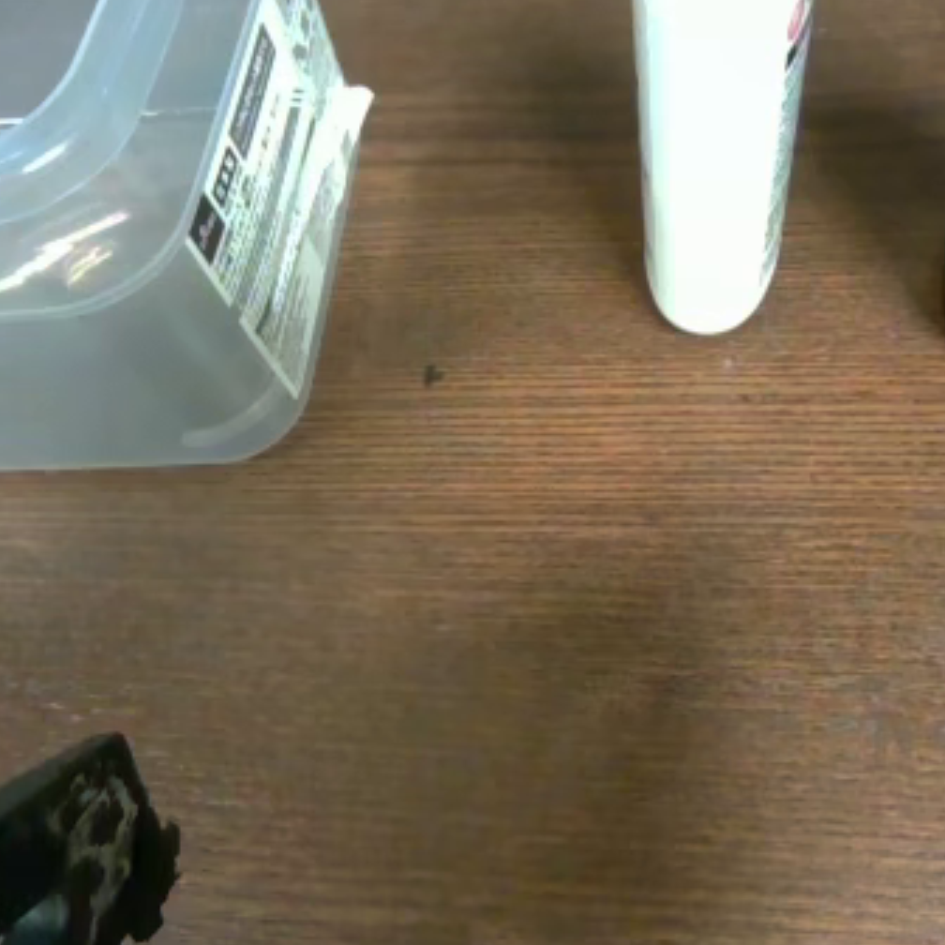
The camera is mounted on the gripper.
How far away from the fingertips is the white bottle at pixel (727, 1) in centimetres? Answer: 11.0 cm
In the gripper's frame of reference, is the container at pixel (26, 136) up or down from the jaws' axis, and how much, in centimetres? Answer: 5.9 cm up
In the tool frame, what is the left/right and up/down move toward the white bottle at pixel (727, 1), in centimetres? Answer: 2.1 cm right, 7.6 cm up
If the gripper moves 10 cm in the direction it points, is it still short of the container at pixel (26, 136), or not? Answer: No
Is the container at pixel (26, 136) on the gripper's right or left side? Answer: Left
